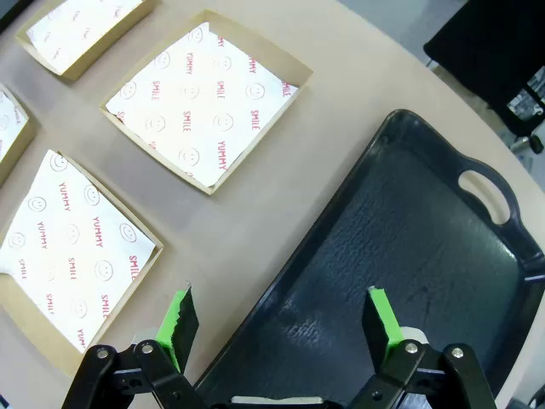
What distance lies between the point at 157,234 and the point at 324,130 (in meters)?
0.17

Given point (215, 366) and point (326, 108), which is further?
point (326, 108)

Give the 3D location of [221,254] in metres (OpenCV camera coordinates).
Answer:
(-0.042, 0.035, 0.249)

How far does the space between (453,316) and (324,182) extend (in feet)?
0.62

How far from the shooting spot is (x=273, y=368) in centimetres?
23.2

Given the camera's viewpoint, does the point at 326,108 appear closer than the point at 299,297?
No

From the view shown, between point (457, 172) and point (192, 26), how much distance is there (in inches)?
11.88

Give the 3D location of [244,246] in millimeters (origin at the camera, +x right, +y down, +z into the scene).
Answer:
(-23, 29, 252)

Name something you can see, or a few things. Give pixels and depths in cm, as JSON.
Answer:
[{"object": "black tray", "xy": [426, 247], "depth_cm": 26.7}, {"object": "dark tray", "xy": [409, 247], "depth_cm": 26.4}]

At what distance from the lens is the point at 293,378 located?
23.2 cm

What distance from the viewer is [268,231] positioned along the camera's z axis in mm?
256

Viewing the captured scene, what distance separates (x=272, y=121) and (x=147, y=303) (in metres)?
0.19

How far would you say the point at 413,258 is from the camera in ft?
0.86

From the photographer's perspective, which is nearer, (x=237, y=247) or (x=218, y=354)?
(x=218, y=354)

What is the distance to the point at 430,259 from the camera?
0.27 metres

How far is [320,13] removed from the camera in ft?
1.00

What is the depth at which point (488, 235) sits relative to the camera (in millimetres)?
282

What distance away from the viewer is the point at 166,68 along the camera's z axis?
0.831ft
